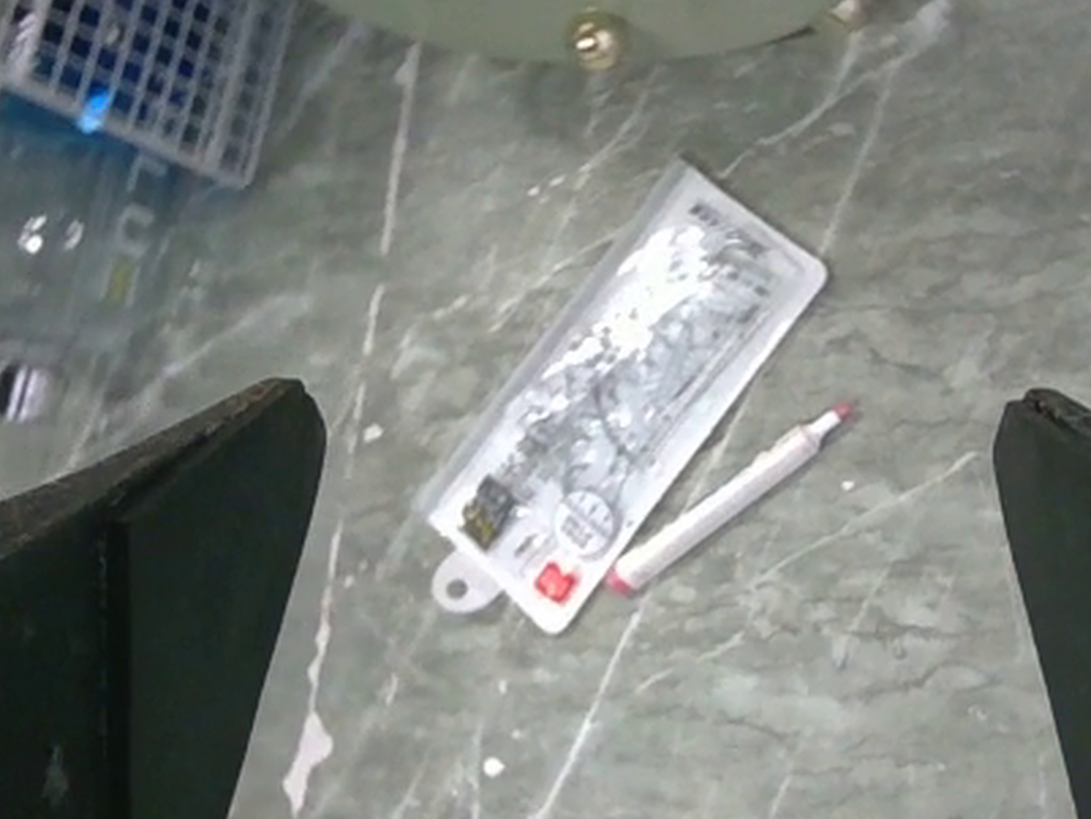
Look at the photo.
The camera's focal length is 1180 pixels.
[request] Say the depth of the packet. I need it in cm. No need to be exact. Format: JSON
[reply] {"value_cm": 46}
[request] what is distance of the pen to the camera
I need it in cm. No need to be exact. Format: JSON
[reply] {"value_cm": 43}
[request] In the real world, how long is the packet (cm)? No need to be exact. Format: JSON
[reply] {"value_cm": 18}
